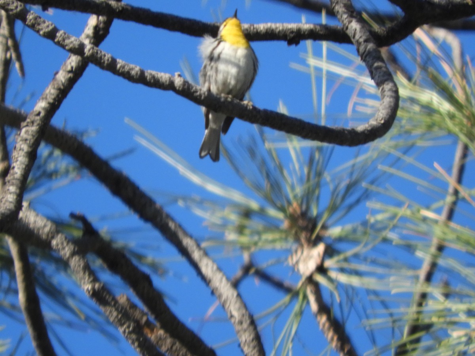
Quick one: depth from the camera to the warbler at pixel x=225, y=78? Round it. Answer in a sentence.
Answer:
Measured from the camera, the warbler at pixel x=225, y=78 is 29 in away.
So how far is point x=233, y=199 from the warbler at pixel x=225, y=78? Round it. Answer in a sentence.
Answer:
The actual distance between point x=233, y=199 and the warbler at pixel x=225, y=78 is close to 5 in.
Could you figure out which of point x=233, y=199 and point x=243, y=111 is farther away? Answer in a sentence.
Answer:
Between point x=233, y=199 and point x=243, y=111, the object deeper in the scene is point x=233, y=199.
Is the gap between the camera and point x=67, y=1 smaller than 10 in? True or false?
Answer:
False
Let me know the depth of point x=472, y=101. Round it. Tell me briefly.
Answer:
Point x=472, y=101 has a depth from the camera of 22 in.
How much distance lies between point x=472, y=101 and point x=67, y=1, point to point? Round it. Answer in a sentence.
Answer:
Measured in 3D, the distance from point x=472, y=101 to point x=67, y=1 is 10 in.
